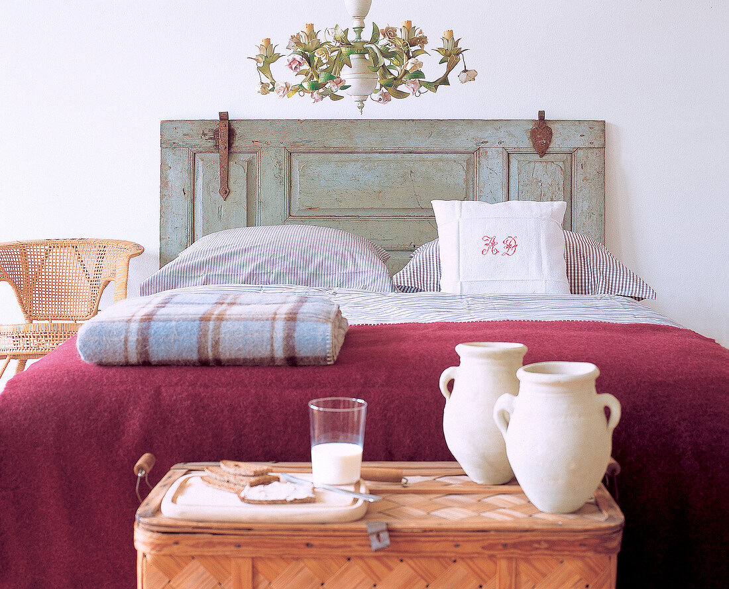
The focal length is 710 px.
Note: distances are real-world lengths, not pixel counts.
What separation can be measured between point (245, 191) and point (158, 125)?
1.61 ft

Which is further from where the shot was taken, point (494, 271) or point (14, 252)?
point (14, 252)

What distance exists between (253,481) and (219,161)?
238cm

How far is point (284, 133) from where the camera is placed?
3096mm

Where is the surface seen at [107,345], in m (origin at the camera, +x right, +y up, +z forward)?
(-0.44, -0.09, 1.23)

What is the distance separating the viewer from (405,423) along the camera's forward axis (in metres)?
1.16

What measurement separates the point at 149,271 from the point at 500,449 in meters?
2.53

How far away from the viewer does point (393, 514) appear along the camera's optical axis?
0.89 metres

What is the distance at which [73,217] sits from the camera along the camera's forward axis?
3.17 m

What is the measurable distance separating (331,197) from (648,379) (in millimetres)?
2092

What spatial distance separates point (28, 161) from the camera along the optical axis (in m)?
3.16

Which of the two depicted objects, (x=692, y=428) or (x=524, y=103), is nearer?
(x=692, y=428)

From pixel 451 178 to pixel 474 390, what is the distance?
7.25ft

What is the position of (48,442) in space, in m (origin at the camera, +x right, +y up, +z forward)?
(-0.50, -0.23, 1.13)

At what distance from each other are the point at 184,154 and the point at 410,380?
223 cm

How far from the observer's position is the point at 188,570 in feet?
2.84

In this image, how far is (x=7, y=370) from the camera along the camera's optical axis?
123 inches

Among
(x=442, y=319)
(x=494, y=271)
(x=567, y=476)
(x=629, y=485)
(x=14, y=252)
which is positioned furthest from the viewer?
(x=14, y=252)

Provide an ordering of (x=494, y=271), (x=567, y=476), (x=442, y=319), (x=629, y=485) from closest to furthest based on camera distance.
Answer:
(x=567, y=476) → (x=629, y=485) → (x=442, y=319) → (x=494, y=271)

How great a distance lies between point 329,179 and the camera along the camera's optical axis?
3.11 meters

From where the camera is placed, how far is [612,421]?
90cm

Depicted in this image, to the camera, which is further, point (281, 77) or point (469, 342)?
point (281, 77)

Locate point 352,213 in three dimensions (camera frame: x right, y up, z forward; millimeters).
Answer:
(-54, 356, 3123)
